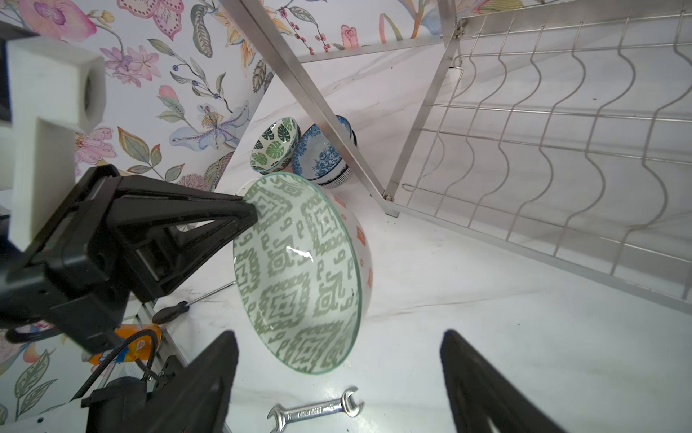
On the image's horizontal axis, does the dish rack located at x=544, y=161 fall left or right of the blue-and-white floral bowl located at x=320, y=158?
right
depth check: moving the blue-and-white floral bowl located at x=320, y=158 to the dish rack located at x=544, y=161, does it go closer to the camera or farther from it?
closer
